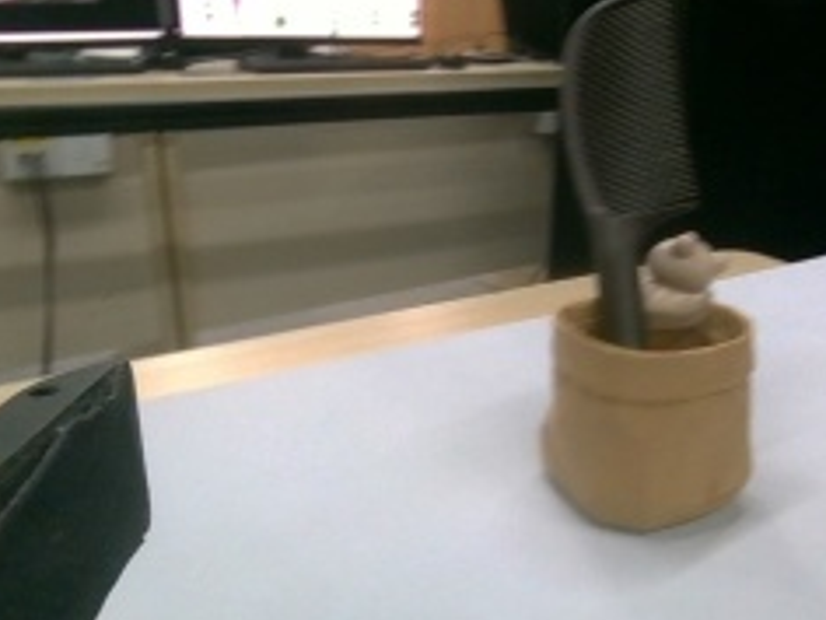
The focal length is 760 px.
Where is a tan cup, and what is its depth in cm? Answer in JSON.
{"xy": [649, 453], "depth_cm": 28.0}
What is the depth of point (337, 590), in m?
0.27
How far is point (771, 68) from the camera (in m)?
1.09
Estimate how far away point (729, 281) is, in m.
0.57
